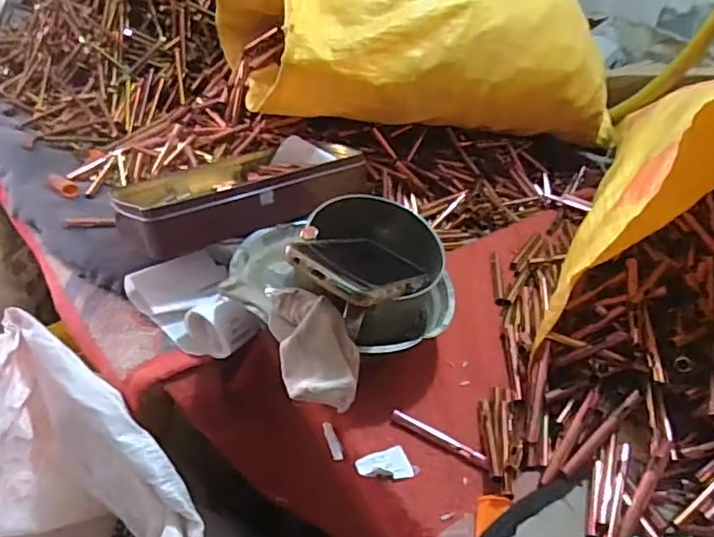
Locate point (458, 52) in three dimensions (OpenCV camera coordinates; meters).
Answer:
(0.122, -0.258, 0.703)

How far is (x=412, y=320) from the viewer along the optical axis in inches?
22.52

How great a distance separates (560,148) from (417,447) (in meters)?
0.667

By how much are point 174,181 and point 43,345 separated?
0.252 m

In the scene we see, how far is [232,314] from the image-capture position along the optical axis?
0.555 m

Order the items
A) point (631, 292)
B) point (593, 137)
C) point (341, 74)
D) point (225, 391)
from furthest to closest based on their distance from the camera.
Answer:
point (593, 137)
point (341, 74)
point (225, 391)
point (631, 292)

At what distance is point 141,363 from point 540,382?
1.174 feet

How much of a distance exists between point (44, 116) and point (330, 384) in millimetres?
739

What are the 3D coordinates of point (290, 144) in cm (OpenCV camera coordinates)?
(-8.1, -15.3, 72.3)

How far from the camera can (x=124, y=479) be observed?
1.706ft

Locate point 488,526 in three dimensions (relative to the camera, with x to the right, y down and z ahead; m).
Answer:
(0.091, 0.179, 0.408)

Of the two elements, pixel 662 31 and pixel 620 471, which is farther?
pixel 662 31

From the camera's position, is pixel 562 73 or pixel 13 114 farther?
pixel 13 114

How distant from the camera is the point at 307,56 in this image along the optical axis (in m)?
0.644

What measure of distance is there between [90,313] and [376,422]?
0.320 m

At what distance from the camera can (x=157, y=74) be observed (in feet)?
3.023

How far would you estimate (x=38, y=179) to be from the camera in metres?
0.780

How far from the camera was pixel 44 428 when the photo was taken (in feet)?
1.747

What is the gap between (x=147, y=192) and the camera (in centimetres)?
67.9

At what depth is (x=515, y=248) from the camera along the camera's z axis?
2.332ft

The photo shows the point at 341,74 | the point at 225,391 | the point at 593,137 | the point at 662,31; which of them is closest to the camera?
the point at 225,391

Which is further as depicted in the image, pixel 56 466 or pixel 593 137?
pixel 593 137

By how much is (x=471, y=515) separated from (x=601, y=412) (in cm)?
13.2
